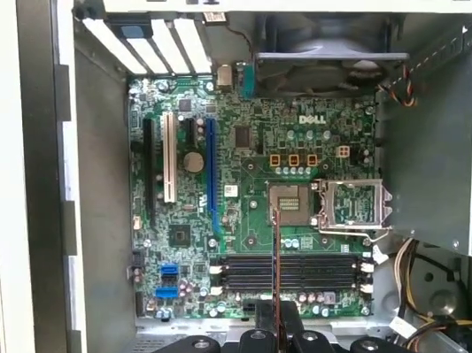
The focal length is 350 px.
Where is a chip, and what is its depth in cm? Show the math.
Pixel: (242, 130)
Edges: (242, 126), (242, 148)
Size in the image = 148 - 126 = 22 px
Physical size ~ 2.2 cm
Distance from the camera = focal length * physical size / size in the image = 350 * 2.2 / 22 = 35.0 cm
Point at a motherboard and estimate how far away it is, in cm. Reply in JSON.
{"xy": [221, 155], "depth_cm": 35.0}
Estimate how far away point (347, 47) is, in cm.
20.6
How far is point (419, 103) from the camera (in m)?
0.274
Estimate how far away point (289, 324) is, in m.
0.138
